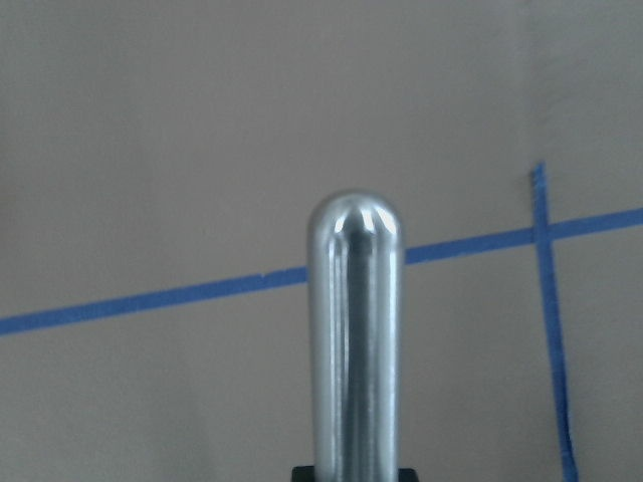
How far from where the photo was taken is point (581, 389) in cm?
28.4

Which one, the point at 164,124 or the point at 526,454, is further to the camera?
the point at 526,454

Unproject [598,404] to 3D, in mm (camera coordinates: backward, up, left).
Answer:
(-285, -98, -169)

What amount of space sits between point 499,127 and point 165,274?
0.693 ft

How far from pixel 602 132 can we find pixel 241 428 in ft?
0.90

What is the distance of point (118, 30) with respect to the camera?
0.845 feet

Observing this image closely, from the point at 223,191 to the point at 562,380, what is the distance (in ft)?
0.76

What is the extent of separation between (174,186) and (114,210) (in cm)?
3.7

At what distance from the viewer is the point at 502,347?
281 mm

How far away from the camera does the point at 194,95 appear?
262 millimetres

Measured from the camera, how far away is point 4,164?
26.3cm

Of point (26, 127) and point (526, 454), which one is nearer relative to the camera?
point (26, 127)

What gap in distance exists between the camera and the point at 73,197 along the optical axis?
0.873 ft

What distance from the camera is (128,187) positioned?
266mm

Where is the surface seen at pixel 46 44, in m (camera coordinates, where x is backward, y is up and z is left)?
(-0.257, 0.110, 0.152)

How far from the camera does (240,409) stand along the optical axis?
0.28 metres

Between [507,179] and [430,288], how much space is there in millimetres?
78

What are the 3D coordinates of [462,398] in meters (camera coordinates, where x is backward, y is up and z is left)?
(-0.283, -0.093, -0.085)

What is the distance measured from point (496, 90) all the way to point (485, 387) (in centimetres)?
17.5

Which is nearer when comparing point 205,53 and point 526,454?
point 205,53

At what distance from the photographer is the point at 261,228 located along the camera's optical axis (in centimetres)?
27.0
